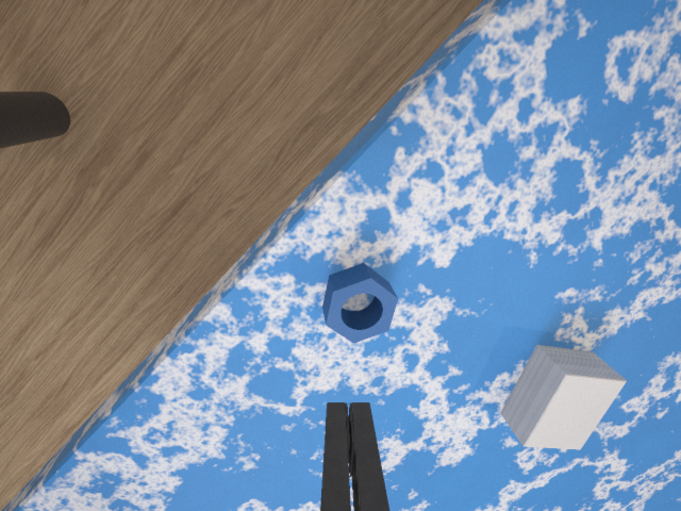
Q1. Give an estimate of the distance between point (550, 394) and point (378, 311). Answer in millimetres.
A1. 115 millimetres.

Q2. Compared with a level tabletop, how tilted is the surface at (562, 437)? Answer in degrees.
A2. 0 deg.

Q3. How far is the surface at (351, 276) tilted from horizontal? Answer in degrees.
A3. 90 deg.

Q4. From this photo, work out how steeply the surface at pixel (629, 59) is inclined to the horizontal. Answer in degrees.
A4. 0 deg.

